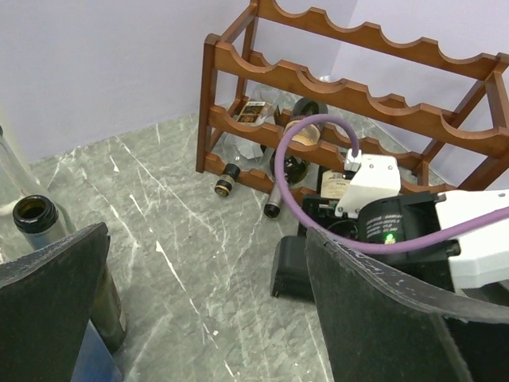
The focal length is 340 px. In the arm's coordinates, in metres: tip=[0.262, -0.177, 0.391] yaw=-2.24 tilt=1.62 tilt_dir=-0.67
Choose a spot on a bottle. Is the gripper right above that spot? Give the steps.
Bottle: pixel (11, 183)
Where the gripper would land: below the picture
Offset right in the picture ≈ -0.187 m
Offset up in the picture ≈ 0.145 m
Picture right, in the arm's axes = (cos(yaw), sin(yaw)) = (cos(-2.24), sin(-2.24)) = (-0.620, -0.784)
Picture up, in the arm's axes = (-sin(yaw), cos(yaw)) = (0.784, -0.620)
Move = offset right * picture right + offset up * picture up = -0.187 * (-0.620, -0.784) + 0.145 * (0.784, -0.620) = (0.230, 0.057) m
Goal = tip + move = (0.262, -0.177) + (0.230, 0.057) = (0.492, -0.120) m
Distance to move = sqrt(0.230^2 + 0.057^2) = 0.237 m
Lined up (within 0.02 m)? 0.237 >= 0.02, so no
